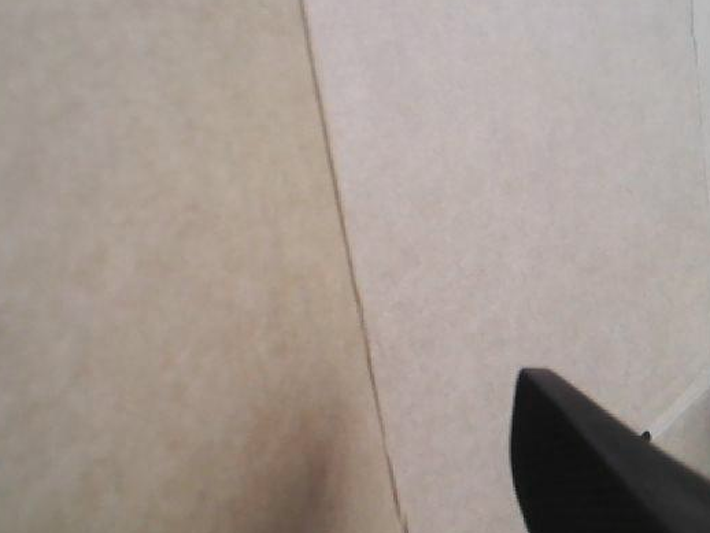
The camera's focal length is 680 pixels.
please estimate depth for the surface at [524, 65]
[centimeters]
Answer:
roughly 20 centimeters
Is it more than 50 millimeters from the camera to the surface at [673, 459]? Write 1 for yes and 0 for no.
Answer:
1
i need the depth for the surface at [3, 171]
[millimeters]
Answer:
roughly 112 millimeters
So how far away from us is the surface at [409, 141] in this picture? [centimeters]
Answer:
roughly 17 centimeters
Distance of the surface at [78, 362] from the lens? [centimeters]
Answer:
roughly 12 centimeters
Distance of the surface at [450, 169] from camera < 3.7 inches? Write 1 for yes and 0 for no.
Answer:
0
